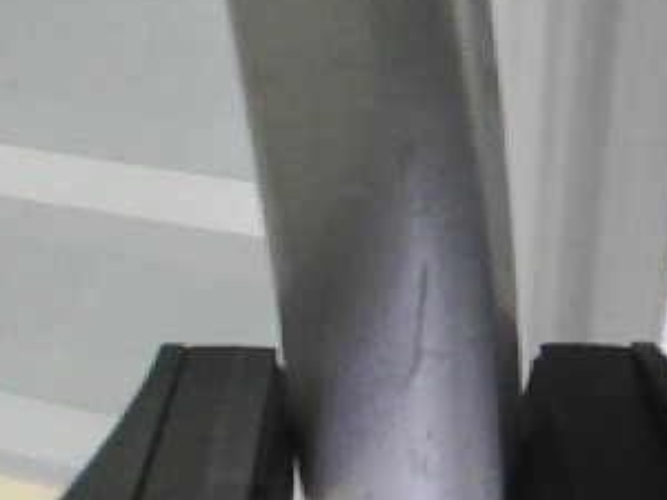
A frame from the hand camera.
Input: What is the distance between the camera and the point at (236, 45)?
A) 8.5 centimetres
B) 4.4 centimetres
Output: A
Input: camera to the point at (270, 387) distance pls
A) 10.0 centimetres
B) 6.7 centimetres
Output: A
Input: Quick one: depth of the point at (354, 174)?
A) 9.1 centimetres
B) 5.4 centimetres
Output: A
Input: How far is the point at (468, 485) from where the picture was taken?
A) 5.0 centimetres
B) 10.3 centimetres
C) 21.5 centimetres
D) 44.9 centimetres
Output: B
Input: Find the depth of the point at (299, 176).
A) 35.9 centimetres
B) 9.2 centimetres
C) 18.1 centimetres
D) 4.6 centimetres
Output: B
